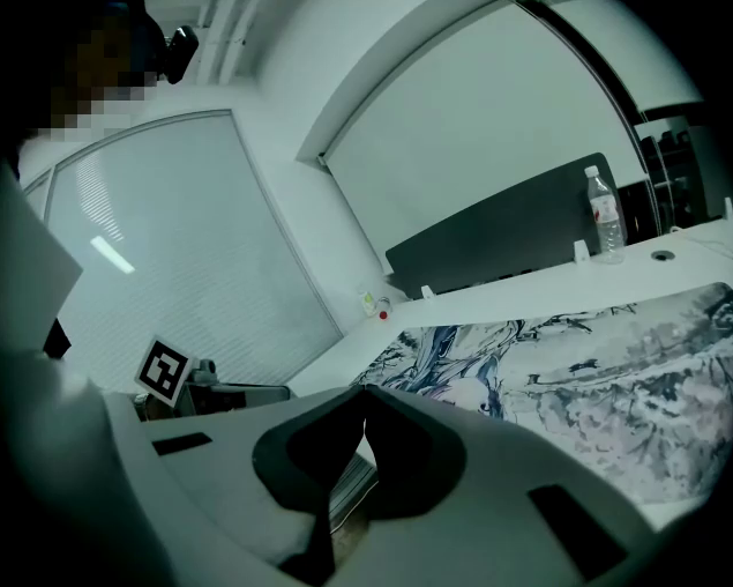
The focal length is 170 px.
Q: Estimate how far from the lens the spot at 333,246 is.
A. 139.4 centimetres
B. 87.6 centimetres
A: B.
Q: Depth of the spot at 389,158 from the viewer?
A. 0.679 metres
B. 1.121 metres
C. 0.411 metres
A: A.
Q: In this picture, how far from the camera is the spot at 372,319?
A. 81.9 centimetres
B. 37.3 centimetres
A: A.
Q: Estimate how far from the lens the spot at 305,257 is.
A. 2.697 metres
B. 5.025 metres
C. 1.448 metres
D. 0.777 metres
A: D.
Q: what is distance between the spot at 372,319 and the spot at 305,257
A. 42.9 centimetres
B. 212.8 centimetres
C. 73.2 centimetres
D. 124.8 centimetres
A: A.
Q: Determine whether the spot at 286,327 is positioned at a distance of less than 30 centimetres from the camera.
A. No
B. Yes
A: A.
